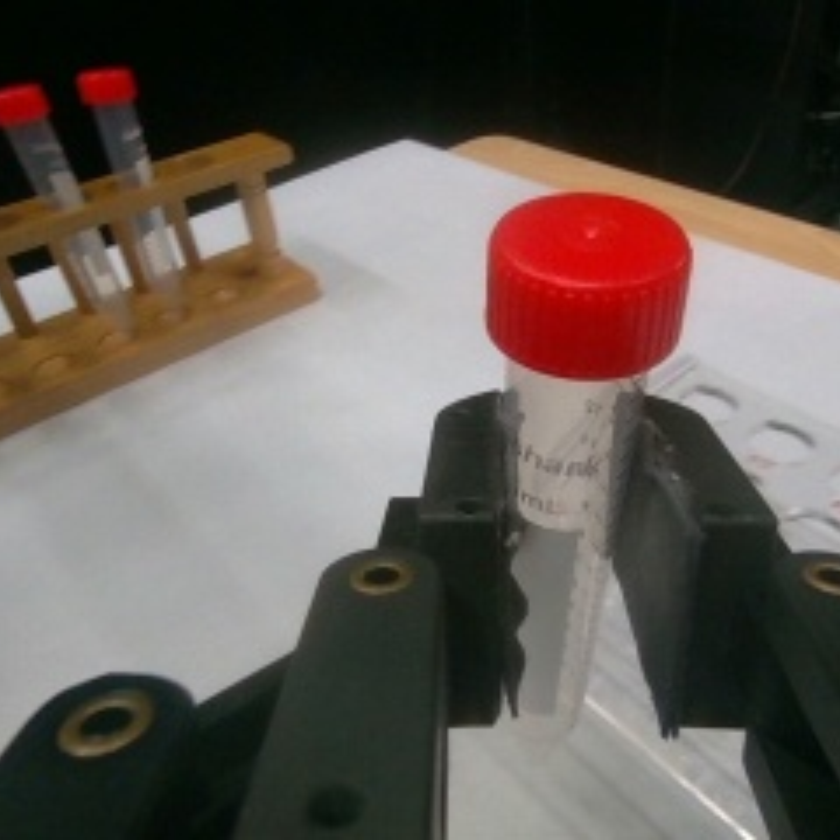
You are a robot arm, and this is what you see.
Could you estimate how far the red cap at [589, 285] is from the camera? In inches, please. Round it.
2 inches

